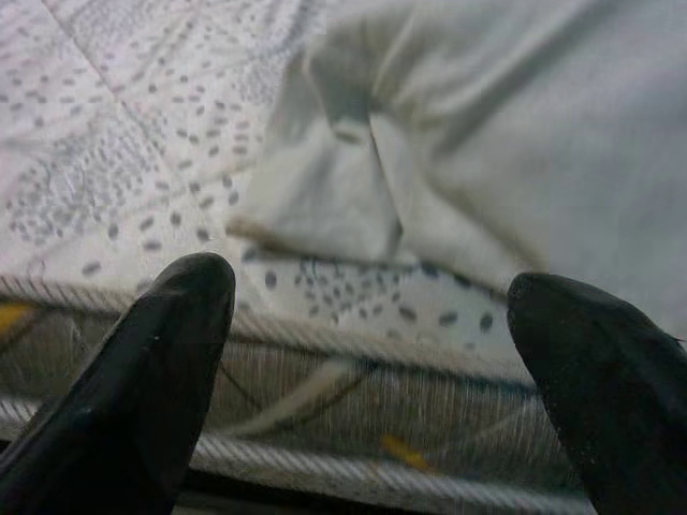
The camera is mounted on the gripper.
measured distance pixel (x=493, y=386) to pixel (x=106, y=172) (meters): 0.223
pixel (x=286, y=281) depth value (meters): 0.196
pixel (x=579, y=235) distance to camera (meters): 0.139
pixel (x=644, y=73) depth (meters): 0.120
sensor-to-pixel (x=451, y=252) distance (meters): 0.187
